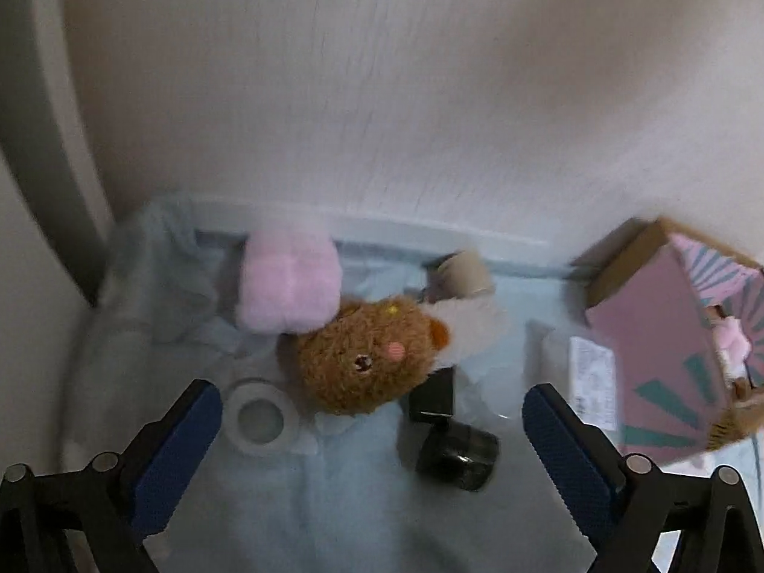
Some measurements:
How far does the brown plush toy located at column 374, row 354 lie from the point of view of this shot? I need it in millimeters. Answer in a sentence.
The z-distance from the camera to the brown plush toy located at column 374, row 354 is 165 millimeters.

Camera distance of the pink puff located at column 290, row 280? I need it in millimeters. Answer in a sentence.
Seen from the camera, the pink puff located at column 290, row 280 lies at a depth of 185 millimeters.

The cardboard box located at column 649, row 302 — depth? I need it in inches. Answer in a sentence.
The estimated depth of the cardboard box located at column 649, row 302 from the camera is 8.4 inches.

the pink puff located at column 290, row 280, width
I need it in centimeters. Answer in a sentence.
A gripper closing on the pink puff located at column 290, row 280 needs an opening of about 5.2 centimeters.

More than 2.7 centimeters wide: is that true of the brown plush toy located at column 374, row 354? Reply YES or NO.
YES.

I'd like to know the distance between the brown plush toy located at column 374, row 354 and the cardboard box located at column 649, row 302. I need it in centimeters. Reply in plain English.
Straight-line distance, the brown plush toy located at column 374, row 354 to the cardboard box located at column 649, row 302: 21.0 centimeters.

